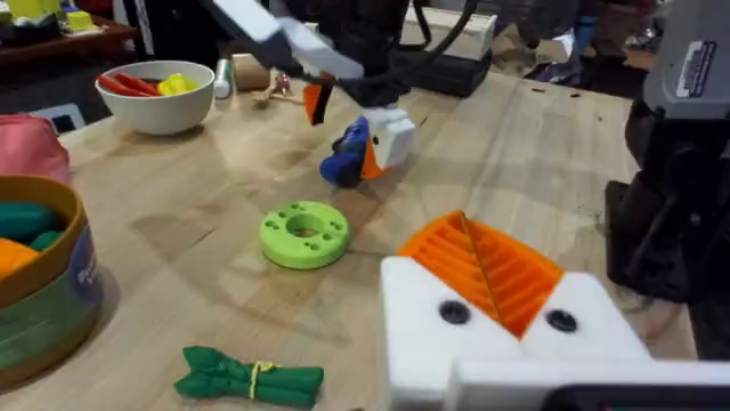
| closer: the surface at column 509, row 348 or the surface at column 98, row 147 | The surface at column 509, row 348 |
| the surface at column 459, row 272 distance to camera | 135 mm |
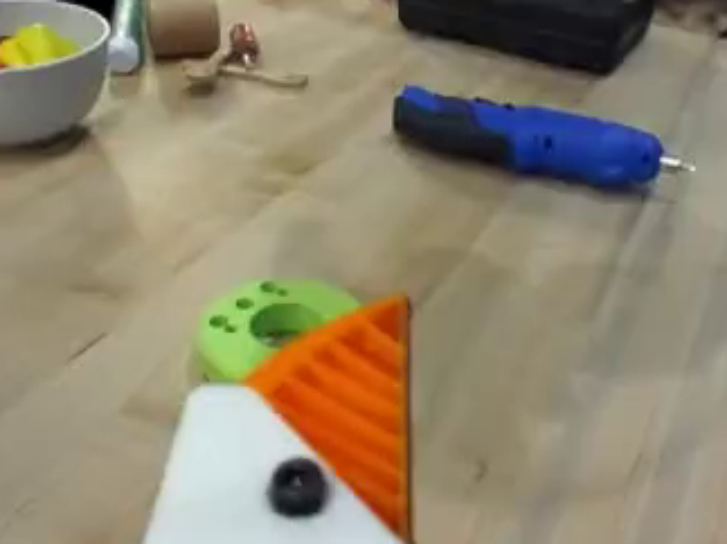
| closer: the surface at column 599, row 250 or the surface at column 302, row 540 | The surface at column 302, row 540 |
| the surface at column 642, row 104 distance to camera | 720 mm |
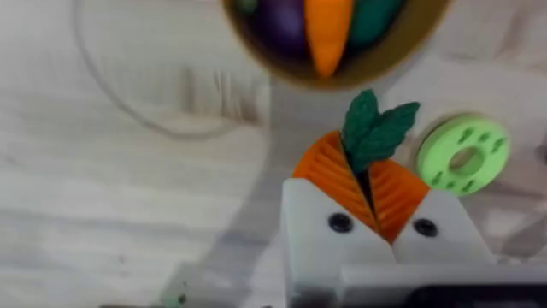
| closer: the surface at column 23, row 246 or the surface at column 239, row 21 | The surface at column 239, row 21 |
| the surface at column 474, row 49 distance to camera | 299 mm |
